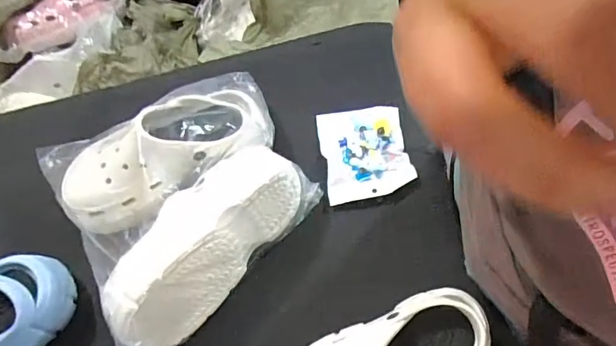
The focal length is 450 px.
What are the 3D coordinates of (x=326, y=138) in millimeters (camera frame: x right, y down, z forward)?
(28, -48, 632)

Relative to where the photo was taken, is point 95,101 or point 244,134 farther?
point 95,101

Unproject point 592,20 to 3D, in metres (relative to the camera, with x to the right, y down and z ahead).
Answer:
(0.041, -0.022, 0.060)

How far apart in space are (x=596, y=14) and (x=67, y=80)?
105.9 centimetres

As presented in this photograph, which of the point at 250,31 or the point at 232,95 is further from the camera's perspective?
the point at 250,31

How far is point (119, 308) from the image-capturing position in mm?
481

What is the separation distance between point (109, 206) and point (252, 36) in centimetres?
58.4

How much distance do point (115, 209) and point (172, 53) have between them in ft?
2.087

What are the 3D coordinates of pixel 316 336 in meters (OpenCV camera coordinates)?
(0.011, 0.184, 0.523)

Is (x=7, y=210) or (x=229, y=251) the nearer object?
(x=229, y=251)

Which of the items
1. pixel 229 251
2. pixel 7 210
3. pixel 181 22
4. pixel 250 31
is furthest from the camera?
pixel 181 22

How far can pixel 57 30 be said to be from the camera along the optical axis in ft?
3.721

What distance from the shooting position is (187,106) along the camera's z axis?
1.897 feet

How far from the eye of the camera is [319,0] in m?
1.025

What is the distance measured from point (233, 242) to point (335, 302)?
5.50 inches

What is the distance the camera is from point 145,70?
99.4cm

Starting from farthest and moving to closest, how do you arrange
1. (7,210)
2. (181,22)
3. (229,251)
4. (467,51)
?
(181,22) → (7,210) → (229,251) → (467,51)

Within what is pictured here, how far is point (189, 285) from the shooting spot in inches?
19.65

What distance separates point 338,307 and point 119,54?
729 millimetres

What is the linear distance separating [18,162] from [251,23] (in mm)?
553

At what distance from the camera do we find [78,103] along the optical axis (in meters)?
0.696

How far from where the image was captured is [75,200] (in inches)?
21.74

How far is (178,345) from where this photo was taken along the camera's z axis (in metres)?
0.529
